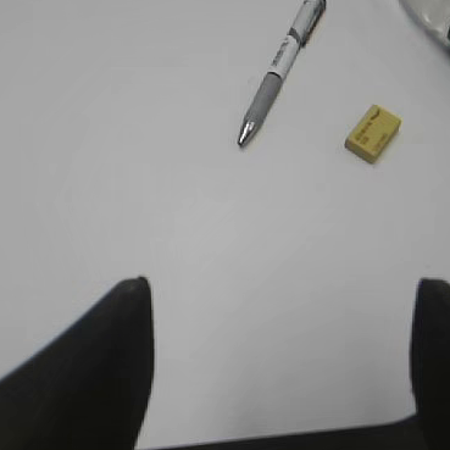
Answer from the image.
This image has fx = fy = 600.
(1) Would the NumPy slice img[:, img.shape[1] // 2:] include the yellow eraser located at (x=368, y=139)?
Solution: yes
(2) If the image were cropped to keep only x >= width / 2, would the yellow eraser be cut out?
Solution: no
